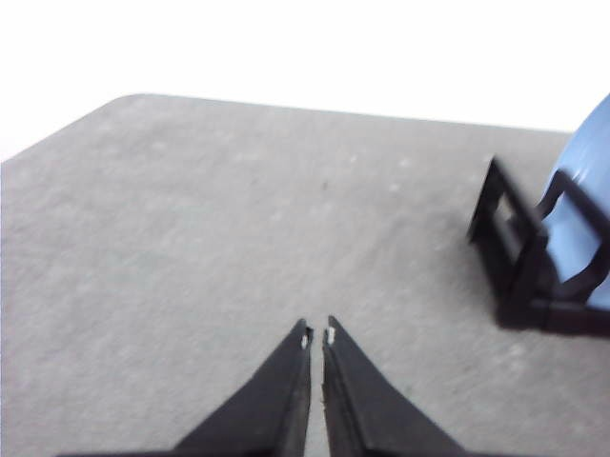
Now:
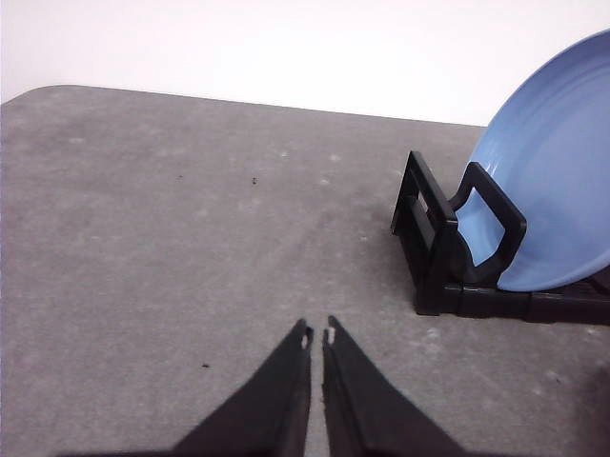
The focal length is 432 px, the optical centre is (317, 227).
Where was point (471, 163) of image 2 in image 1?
[558, 169]
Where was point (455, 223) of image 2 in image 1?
[545, 232]
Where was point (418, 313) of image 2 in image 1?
[501, 328]
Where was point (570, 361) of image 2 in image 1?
out of view
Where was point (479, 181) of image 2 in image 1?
[567, 189]
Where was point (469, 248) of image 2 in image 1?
[557, 260]
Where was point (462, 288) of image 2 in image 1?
[550, 304]
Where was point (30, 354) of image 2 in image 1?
[125, 347]
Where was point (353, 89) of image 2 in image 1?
[423, 93]
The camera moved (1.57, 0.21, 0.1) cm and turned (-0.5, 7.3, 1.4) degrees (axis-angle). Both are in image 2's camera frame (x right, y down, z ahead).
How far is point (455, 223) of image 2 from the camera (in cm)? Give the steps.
Same point in image 1: (545, 232)
Lens distortion: small
Without the rotation = (545, 232) rotated by (0.5, -7.3, -1.4) degrees = (479, 223)
Shift in x = 479 - 455 = 24 px
Pixels from centre = 479 - 317 = 162 px
Depth = (focal length · move right - pixels from centre · move ahead) / shift = (432 · 1.57 - 162 · 0.1) / 24 = (678.24 - 16.2) / 24 = 662.04 / 24 = 27.6 cm
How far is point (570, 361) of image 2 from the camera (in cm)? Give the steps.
Same point in image 1: out of view, so can't triangulate
Depth by eye ≈ 29.4 cm
